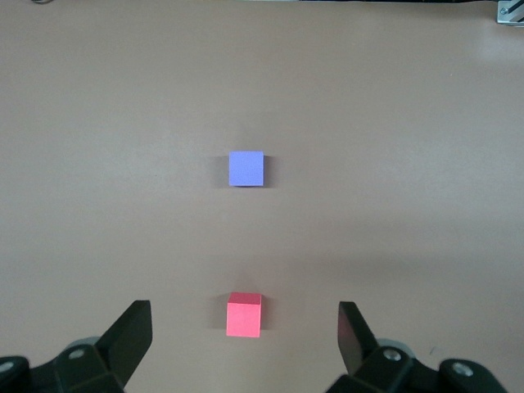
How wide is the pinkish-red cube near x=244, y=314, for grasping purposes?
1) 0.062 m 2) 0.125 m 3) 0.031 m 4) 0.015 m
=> 1)
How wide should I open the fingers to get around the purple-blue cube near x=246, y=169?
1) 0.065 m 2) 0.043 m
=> 1)
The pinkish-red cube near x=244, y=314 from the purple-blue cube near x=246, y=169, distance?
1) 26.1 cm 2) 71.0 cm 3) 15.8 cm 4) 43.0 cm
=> 1)
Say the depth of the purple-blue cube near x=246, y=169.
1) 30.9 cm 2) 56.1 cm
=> 2)
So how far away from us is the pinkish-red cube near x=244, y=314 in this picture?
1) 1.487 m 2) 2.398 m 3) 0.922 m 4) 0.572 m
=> 4)
